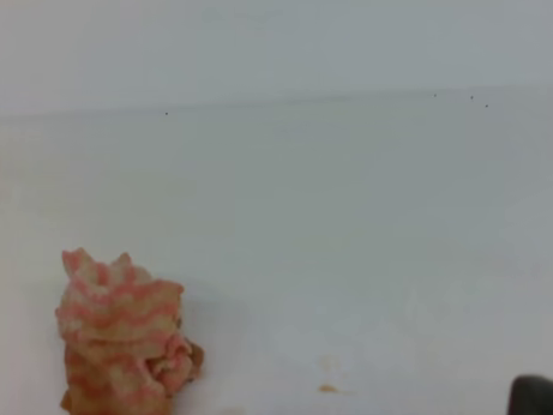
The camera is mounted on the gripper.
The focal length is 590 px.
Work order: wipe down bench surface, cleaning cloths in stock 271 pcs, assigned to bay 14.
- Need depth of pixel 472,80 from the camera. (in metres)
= 0.493
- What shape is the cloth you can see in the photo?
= It is an irregular, crumpled heap with pointed folds at the top.
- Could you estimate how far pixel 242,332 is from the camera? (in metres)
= 0.318
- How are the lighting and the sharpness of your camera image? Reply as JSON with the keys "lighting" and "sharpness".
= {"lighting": "dim and soft", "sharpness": "slightly blurry"}
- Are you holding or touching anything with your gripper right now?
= No, nothing visible
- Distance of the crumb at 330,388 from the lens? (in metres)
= 0.292
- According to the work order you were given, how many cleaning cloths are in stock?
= There are 271 cleaning cloths in stock.
